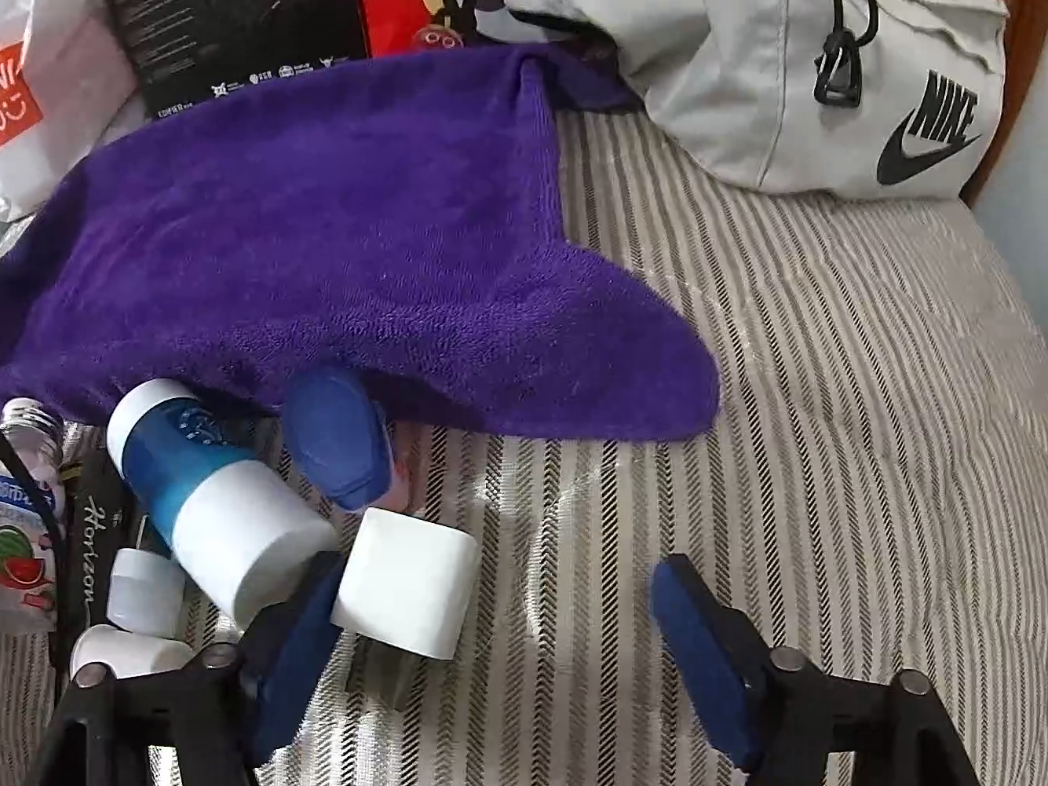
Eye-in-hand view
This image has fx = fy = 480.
> In the real world, how wide is the white cylindrical container? A rough figure will do.
28 millimetres.
> Where along the depth axis is the white cylindrical container, counting from the camera? A rough figure will do.
97 millimetres.
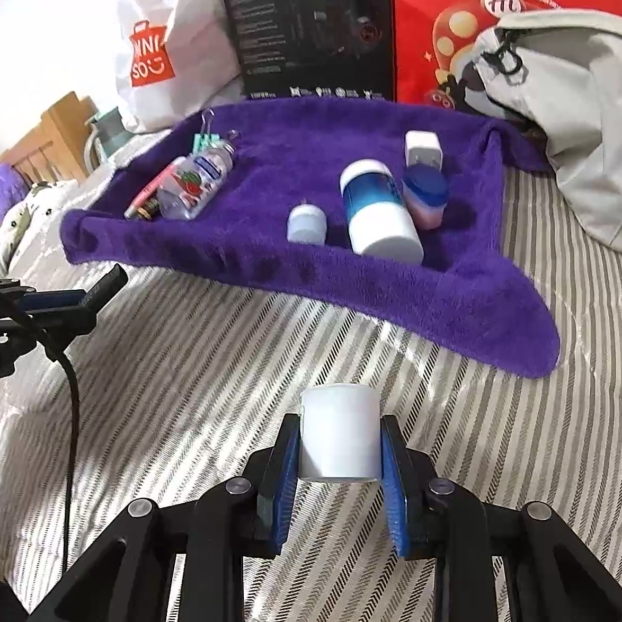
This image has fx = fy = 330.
> Where along the depth axis is the pink-and-blue case, counting from the camera? A rough figure will do.
168 millimetres.
